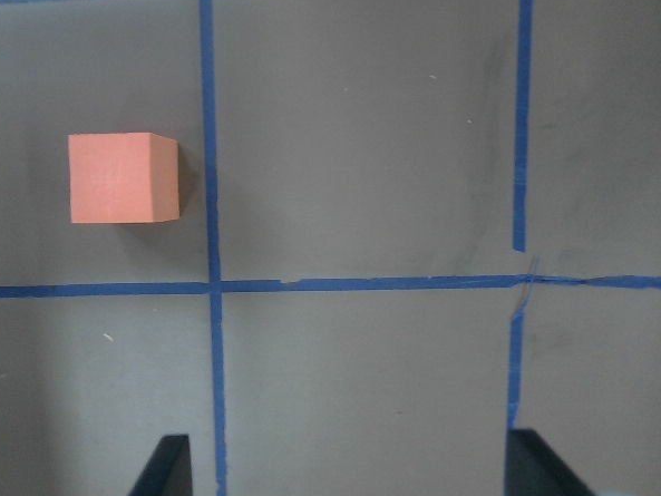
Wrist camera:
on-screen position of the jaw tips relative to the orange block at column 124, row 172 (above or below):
below
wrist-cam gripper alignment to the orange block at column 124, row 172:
left: 139 millimeters, then up: 97 millimeters
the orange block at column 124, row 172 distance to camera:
357 millimeters
